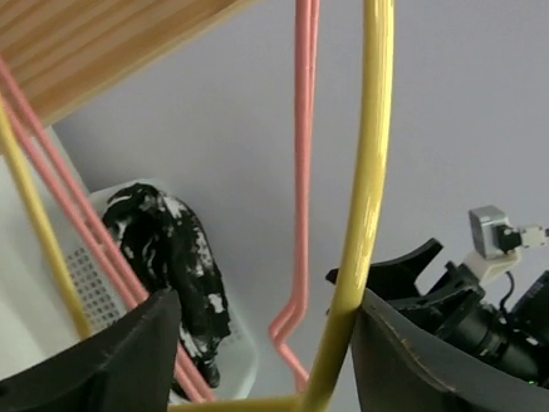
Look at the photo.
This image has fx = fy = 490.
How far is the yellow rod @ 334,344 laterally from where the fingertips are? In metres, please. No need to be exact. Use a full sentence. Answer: Compared with the fingertips, the yellow rod @ 334,344 sits off to the side by 0.02m right.
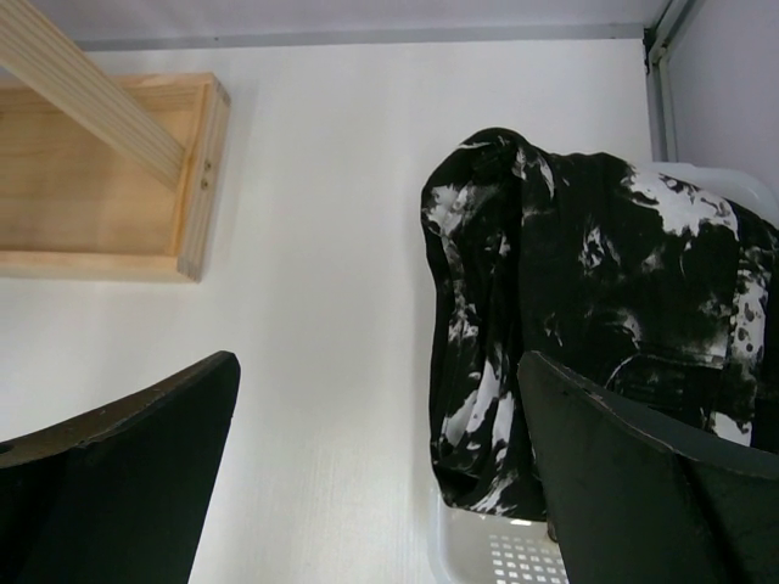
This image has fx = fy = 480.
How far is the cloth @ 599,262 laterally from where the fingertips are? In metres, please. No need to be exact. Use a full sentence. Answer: Compared with the fingertips, the cloth @ 599,262 sits off to the side by 0.16m right.
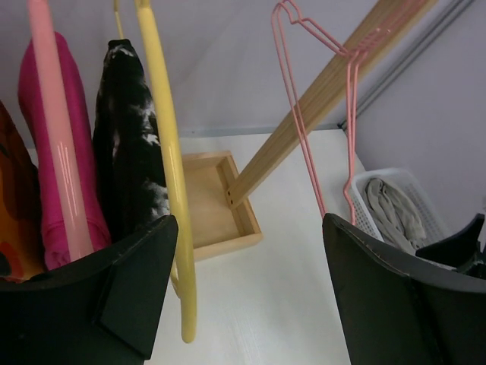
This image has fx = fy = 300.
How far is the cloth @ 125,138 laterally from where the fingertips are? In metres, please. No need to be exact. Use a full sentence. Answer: Compared with the fingertips, the cloth @ 125,138 sits off to the side by 0.11m left.
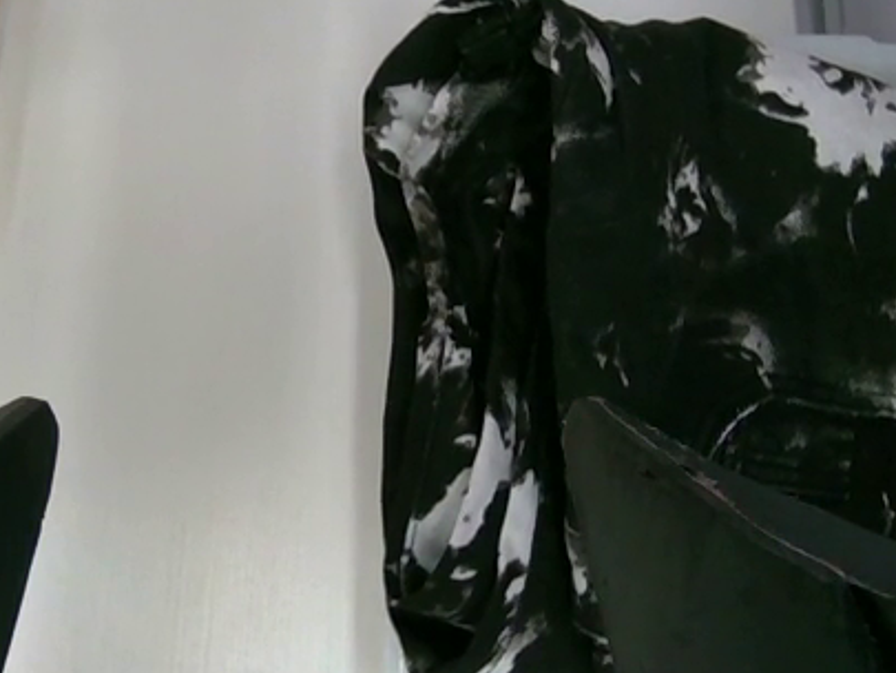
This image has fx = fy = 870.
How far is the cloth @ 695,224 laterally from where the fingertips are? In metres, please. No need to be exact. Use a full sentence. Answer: Compared with the fingertips, the cloth @ 695,224 sits off to the side by 0.15m right.
